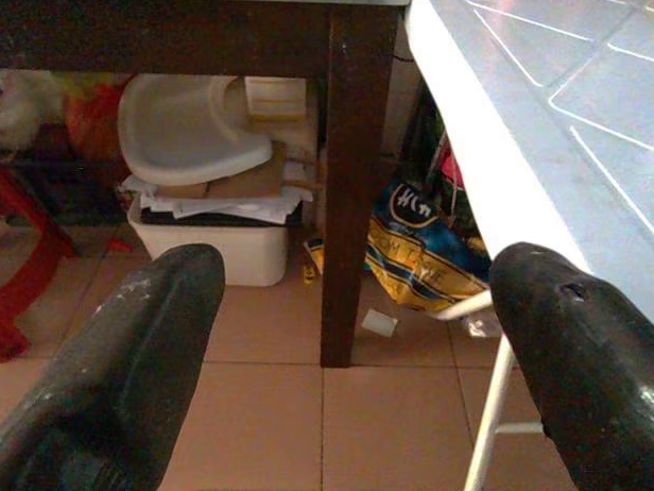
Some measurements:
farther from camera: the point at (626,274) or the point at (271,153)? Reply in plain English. Of the point at (626,274) and the point at (271,153), the one with the larger depth is the point at (271,153).
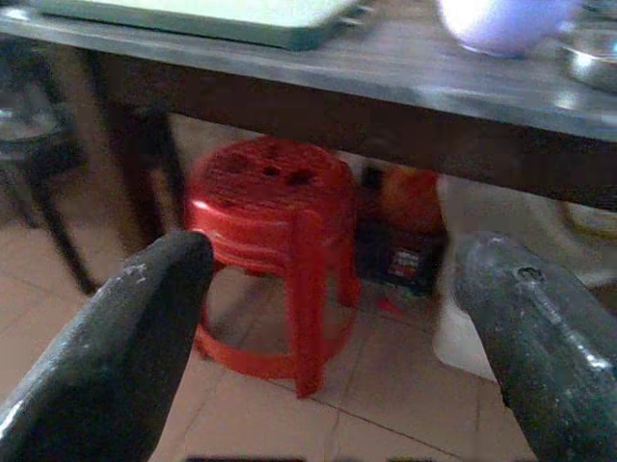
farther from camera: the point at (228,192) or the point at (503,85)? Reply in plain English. Of the point at (228,192) and the point at (503,85), the one with the larger depth is the point at (228,192).
